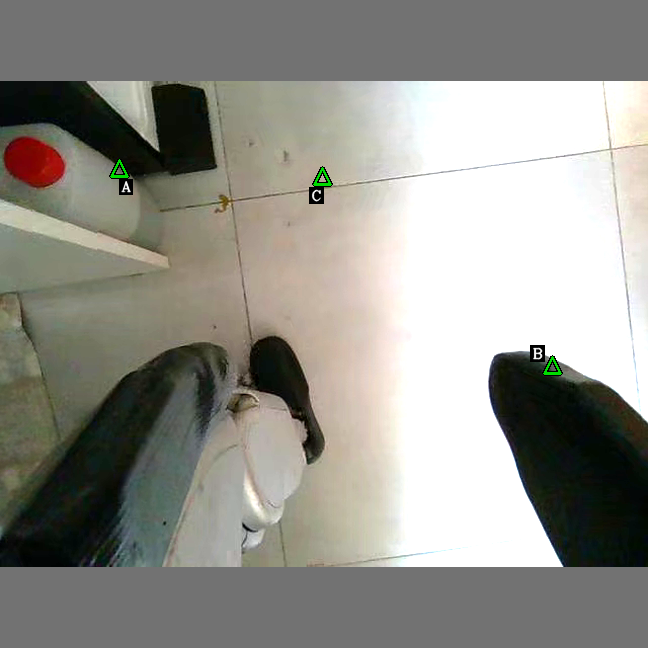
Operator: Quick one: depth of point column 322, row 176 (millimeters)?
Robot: 620
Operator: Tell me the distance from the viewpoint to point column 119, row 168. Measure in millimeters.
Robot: 534
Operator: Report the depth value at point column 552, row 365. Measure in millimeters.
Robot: 81
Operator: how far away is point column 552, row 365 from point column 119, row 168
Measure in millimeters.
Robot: 588
